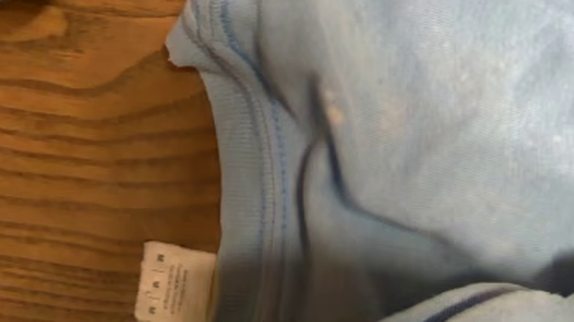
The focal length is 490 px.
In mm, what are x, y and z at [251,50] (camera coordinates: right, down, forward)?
(-10, -31, 140)

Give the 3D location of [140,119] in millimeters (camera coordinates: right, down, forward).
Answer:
(-47, -13, 155)

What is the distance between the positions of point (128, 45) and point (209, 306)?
0.088m

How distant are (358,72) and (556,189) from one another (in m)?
0.073

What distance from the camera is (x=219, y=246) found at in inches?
6.11

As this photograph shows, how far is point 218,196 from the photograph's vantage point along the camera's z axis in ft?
0.511

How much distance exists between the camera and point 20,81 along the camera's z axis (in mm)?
155

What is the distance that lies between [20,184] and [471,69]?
0.475 feet

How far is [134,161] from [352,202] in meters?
0.071

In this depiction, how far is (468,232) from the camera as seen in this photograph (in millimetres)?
152

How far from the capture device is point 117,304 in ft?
0.508

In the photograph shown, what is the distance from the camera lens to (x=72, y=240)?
0.155 meters

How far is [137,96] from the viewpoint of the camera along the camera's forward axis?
0.155 m

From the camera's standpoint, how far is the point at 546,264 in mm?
157

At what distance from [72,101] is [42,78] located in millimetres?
12

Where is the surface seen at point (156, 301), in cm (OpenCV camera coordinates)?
(-4.3, 4.6, 15.5)

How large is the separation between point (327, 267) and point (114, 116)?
8.3 cm

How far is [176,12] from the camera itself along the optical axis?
0.156 m
